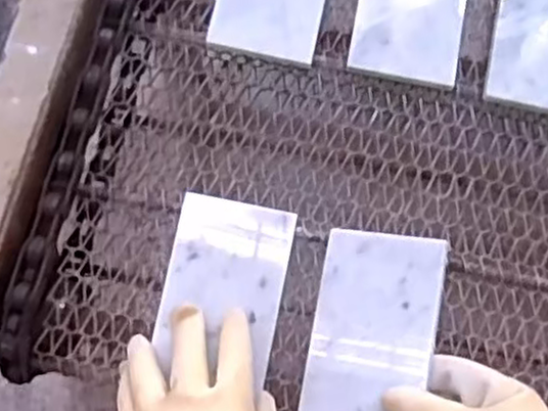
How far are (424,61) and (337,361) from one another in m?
0.222

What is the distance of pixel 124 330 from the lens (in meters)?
0.496

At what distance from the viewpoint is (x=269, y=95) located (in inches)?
21.15

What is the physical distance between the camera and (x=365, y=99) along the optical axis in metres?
0.535

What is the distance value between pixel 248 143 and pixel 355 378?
182 millimetres

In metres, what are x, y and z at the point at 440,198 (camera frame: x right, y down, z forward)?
(0.117, -0.005, 0.515)

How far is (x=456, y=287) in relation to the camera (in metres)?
0.499

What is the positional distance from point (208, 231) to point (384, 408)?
0.160 meters

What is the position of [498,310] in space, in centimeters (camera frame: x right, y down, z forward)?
(15.1, 7.1, 49.7)

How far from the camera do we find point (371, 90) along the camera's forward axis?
53.6cm

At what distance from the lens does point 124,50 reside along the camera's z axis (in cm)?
54.1

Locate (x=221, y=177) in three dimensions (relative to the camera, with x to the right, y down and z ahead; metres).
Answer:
(-0.037, -0.020, 0.520)

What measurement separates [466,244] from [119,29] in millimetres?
297

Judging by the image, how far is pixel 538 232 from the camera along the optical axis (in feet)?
1.691

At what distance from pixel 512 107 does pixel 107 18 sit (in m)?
0.305

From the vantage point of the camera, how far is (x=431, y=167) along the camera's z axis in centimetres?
52.3

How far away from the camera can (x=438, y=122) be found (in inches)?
20.90

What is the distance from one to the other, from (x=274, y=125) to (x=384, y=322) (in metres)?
0.164
